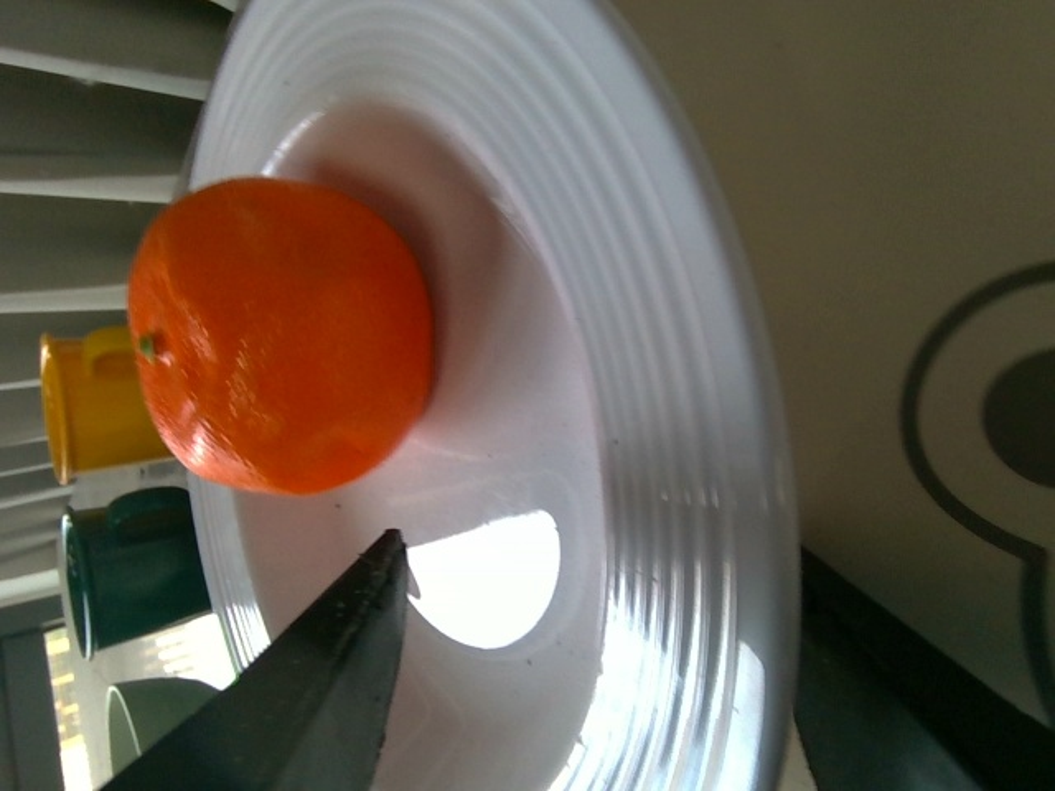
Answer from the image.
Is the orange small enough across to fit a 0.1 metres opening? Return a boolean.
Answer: True
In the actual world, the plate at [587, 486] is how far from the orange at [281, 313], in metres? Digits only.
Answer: 0.067
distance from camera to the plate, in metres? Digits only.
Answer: 0.124
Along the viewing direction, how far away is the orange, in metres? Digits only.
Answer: 0.125
